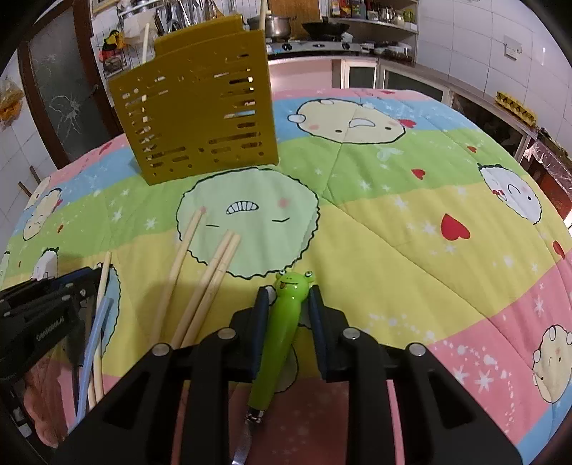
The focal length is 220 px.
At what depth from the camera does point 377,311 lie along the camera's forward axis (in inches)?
4.30

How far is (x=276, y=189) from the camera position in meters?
0.178

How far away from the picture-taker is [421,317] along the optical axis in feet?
0.335

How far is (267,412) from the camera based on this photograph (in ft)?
0.268

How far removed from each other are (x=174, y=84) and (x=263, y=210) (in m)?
0.137

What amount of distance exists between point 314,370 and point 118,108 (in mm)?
261

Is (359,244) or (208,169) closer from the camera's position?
(359,244)

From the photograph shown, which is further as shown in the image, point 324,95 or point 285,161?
point 324,95

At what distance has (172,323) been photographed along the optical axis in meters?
0.114

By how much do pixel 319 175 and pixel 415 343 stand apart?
0.503 feet

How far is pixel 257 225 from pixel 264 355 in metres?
0.089

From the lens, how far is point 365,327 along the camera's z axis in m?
0.105

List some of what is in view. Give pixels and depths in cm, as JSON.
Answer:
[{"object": "frog-handled utensil", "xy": [282, 322], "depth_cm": 10.3}]

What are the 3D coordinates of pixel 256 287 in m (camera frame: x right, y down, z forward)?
(-0.018, 0.031, 0.127)

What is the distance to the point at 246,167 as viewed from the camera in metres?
0.204

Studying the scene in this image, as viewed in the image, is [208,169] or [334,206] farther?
[208,169]

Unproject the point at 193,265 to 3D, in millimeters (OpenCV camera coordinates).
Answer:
(-63, 20, 139)

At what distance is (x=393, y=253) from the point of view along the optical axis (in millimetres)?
131
